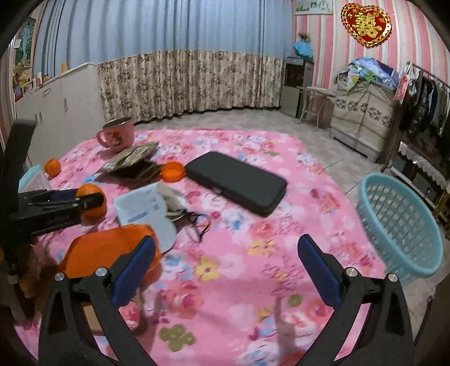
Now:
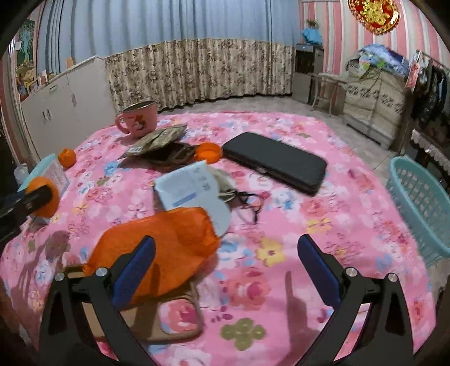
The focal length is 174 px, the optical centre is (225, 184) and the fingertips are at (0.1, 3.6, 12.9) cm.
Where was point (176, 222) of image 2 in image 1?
[128, 236]
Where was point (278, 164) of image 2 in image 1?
[233, 185]
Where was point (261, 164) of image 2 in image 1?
[217, 185]
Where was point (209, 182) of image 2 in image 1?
[158, 203]
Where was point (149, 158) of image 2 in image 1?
[120, 174]
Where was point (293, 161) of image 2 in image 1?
[249, 182]
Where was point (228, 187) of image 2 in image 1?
[177, 207]
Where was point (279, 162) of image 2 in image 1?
[235, 183]
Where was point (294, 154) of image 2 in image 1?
[252, 175]
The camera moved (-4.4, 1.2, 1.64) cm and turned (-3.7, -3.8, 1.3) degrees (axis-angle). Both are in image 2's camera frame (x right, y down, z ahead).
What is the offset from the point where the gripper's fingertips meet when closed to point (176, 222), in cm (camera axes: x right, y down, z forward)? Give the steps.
In image 1: (128, 236)
Lens distortion: too large to triangulate
Estimated depth ≈ 13.5 cm
Right of the camera ≈ -4.0 cm
Down from the camera ≈ 3.1 cm
Offset = (right, down, depth) - fingertips = (-4.0, 3.1, 13.5) - (0.1, 3.6, 12.9) = (-4.1, -0.5, 0.6) cm
If I closed now, would that point be between the fingertips? maybe
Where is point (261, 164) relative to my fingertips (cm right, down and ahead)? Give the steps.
In image 1: (217, 185)
Lens distortion: small
Without the rotation = (217, 185) rotated by (3.7, 3.8, -1.3) degrees = (228, 174)
Parallax in x = 228 - 261 = -33 px
Pixels from centre = 228 - 225 = 3 px
Depth = (focal length * move right - pixels from centre * move ahead) / parallax = (174 * (-4.4) - 3 * 1.64) / (-33) = (-765.6 - 4.92) / (-33) = -770.52 / (-33) = 23.3 cm
Right of the camera = (x - centre x) * depth / focal length = (261 - 225) * 23.3 / 174 = 4.8 cm
Down from the camera = (y - centre y) * depth / focal length = (164 - 184) * 23.3 / 174 = -2.7 cm
Offset = (right, down, depth) - fingertips = (4.8, -2.7, 23.3) - (0.1, 3.6, 12.9) = (4.7, -6.3, 10.4) cm
If I closed now, would that point be between the fingertips? no
